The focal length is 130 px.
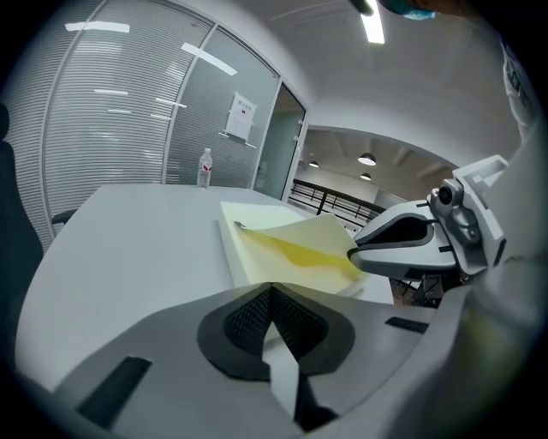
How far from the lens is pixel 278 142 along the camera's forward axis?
1989 mm

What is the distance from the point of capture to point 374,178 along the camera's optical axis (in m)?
4.203

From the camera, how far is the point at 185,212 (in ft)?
1.105

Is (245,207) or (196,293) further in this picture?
(245,207)

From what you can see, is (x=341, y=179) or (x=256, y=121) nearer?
(x=256, y=121)

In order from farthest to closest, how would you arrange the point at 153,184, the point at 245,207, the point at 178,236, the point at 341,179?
the point at 341,179
the point at 153,184
the point at 245,207
the point at 178,236

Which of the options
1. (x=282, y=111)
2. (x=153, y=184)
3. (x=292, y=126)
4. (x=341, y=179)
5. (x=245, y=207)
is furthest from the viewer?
(x=341, y=179)

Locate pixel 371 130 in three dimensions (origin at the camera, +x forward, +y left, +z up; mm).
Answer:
(1480, -1581, 1412)

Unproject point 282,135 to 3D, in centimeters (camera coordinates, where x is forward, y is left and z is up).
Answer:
(196.2, -19.3, 145.6)

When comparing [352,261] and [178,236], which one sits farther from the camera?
[178,236]

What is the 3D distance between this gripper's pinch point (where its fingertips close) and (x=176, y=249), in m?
0.189

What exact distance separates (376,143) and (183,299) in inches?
190.03

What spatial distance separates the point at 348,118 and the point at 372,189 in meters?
3.913

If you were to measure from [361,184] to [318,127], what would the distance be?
12.467 feet

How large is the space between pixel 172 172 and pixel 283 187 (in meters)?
1.895

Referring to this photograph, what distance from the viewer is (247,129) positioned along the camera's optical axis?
1.298 m

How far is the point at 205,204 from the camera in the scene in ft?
1.447

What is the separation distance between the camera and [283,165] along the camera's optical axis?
2.240m

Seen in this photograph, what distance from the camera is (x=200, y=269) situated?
0.563 ft

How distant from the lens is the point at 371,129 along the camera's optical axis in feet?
4.842

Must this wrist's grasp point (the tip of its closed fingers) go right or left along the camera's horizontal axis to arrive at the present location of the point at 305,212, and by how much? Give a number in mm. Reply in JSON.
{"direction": "right", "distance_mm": 206}

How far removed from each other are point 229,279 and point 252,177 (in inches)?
65.25

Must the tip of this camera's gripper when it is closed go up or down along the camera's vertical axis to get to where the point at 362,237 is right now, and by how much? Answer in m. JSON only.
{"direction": "up", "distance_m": 0.035}

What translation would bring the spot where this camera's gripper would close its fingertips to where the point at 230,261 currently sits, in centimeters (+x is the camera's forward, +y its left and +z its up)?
(7.5, 6.8, -1.0)

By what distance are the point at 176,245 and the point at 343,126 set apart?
263.8 cm

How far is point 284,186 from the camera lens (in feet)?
8.016

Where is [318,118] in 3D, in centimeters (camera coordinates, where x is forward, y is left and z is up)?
(194.7, -89.3, 188.6)
